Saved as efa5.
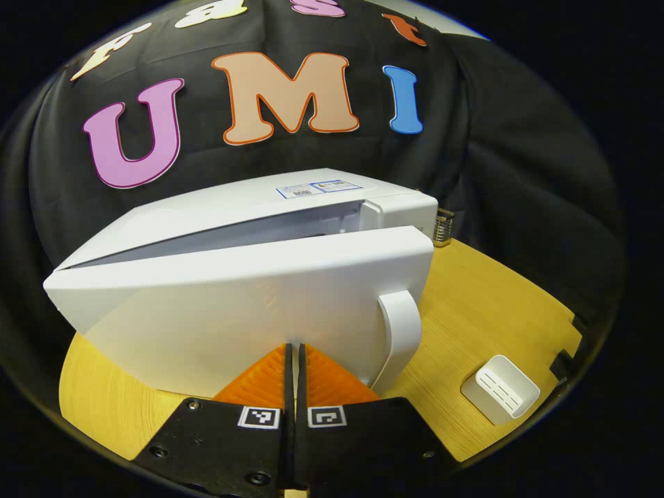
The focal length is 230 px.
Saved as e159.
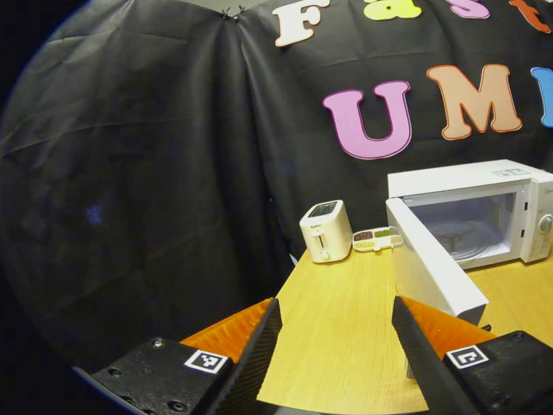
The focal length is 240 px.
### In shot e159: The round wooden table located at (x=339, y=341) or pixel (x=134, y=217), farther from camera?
pixel (x=134, y=217)

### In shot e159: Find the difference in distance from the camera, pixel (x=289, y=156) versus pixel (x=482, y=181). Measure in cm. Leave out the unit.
53.2

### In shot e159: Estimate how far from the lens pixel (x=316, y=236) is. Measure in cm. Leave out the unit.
66.3

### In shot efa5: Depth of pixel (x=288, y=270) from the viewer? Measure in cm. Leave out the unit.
10.7

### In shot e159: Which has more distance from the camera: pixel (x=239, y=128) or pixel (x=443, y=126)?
pixel (x=239, y=128)

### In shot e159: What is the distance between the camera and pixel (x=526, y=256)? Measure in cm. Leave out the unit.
29.3

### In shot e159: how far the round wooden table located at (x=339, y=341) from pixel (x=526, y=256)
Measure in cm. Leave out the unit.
48.7

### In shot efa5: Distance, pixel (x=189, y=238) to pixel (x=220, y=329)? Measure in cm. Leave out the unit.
8.2

